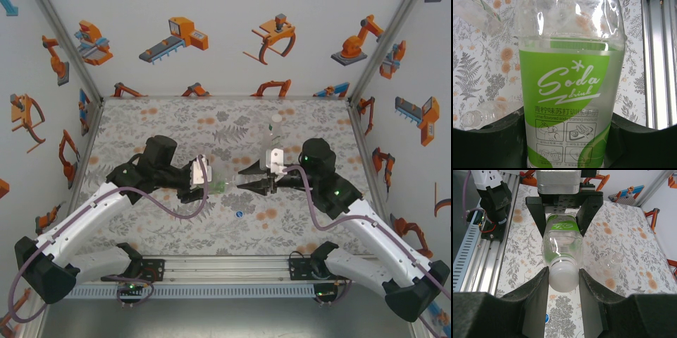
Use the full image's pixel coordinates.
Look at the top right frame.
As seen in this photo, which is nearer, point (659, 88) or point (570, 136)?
point (570, 136)

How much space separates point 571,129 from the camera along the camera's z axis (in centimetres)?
7.2

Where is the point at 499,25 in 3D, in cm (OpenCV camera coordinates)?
(-19.5, -17.7, 41.2)

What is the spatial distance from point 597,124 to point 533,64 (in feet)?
0.153

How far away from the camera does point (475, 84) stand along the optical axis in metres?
0.417

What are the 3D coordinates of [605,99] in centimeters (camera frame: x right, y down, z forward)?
(2.3, 0.8, 7.3)

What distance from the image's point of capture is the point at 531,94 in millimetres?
72

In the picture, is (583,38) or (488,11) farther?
(488,11)

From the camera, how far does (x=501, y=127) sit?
0.073m

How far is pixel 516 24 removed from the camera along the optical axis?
1.355ft

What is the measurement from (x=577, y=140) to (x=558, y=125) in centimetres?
1.4

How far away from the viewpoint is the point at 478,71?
421mm

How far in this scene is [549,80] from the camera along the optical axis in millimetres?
67

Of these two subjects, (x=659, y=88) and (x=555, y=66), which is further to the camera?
(x=659, y=88)

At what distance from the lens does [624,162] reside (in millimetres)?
69

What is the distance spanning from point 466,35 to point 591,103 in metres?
0.533

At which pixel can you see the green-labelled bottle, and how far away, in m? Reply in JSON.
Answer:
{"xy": [568, 105], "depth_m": 0.069}

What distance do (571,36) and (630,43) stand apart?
327 millimetres
